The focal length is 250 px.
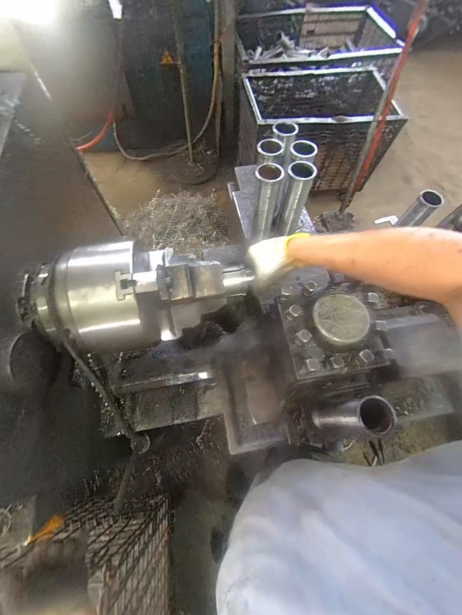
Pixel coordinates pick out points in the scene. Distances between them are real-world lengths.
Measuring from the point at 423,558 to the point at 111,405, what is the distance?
1.948 feet

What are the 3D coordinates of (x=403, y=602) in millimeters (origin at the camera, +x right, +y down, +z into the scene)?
(106, 182, 152)

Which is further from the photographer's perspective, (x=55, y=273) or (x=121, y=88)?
(x=121, y=88)

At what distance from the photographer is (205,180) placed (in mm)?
2068

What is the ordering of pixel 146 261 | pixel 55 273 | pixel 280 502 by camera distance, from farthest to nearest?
pixel 146 261 → pixel 55 273 → pixel 280 502

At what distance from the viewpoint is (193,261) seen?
0.494m

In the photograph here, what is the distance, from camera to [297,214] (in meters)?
0.540

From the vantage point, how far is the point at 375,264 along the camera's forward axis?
306 mm

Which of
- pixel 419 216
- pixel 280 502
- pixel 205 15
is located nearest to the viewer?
pixel 280 502

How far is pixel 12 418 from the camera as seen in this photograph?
1.146 ft

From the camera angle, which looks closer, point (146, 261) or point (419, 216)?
point (146, 261)

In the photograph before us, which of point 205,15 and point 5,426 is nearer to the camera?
point 5,426

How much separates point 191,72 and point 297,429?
2231 mm

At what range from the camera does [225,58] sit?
1601mm

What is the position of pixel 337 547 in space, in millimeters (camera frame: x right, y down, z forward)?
(89, 202, 208)

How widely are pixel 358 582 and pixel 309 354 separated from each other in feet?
0.803

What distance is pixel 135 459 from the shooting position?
3.714 feet

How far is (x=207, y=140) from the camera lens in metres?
1.936

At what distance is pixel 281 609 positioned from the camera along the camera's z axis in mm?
200

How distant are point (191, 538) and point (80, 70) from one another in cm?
268.5

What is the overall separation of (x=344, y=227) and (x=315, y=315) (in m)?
0.474

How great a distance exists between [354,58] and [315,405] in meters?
2.165

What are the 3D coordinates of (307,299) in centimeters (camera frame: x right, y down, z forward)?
(12.9, -1.3, 41.7)
